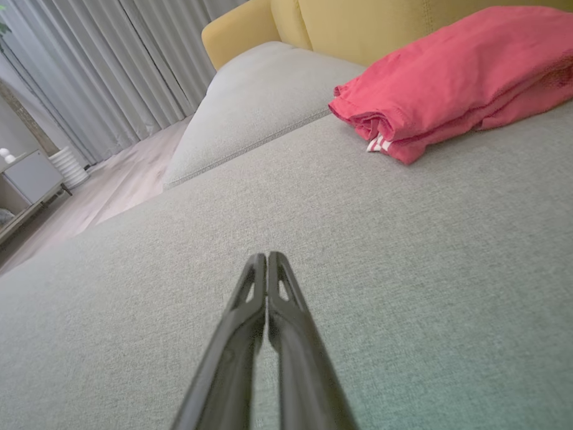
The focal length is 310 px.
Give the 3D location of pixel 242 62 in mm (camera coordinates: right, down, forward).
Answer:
(-264, -906, 1877)

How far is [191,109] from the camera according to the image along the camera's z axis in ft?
11.461

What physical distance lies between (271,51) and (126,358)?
5.836ft

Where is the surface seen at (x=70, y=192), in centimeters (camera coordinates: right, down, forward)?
(-202.4, -21.8, 273.8)

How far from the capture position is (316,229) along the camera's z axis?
23.2cm

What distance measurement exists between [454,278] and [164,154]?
2.587 metres

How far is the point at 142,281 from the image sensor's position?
268 mm

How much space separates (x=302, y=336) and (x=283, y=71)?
1.010 m

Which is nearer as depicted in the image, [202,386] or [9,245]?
[202,386]

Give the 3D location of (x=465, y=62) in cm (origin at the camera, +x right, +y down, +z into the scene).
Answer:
(14.1, -12.0, 25.8)

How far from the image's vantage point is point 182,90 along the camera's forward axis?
3398 millimetres

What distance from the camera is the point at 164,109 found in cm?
345.6

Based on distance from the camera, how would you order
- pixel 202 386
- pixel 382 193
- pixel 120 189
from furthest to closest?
pixel 120 189 > pixel 382 193 > pixel 202 386

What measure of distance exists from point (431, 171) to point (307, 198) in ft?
0.316

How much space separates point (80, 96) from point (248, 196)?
12.785ft

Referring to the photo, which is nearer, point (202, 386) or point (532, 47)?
point (202, 386)

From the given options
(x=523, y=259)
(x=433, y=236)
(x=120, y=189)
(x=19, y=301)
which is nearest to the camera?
(x=523, y=259)

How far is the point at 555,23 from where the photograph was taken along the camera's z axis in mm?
261

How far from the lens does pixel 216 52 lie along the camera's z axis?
2.542 meters

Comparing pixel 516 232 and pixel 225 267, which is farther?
pixel 225 267

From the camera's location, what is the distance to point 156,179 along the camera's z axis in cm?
199.3

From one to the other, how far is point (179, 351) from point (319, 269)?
0.108 meters

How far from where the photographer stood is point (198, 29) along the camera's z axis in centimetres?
314.7
